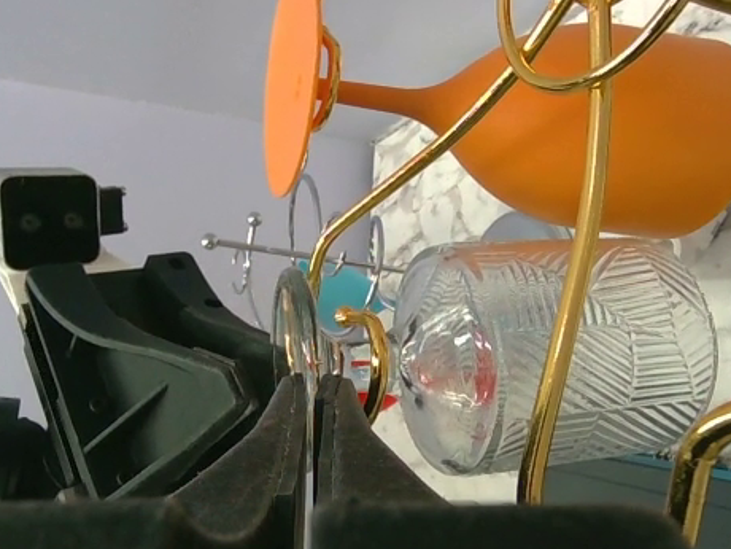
<question>Please estimate how far the spot at (85,129) lies from the spot at (269,150). Use meters.</question>
<answer>0.740 meters</answer>
<question>So how far away from us is the spot at (112,395) in this picture, in meters?</question>
<answer>0.223 meters</answer>
<question>For this photo, is the spot at (85,129) or the spot at (220,516) closer to the camera?</question>
<answer>the spot at (220,516)</answer>
<question>Is the spot at (81,93) or is the spot at (278,19) the farther one from the camera?</question>
<answer>the spot at (81,93)</answer>
<question>Depth estimate for the spot at (269,150), please. Use meters.</question>
<answer>0.234 meters</answer>
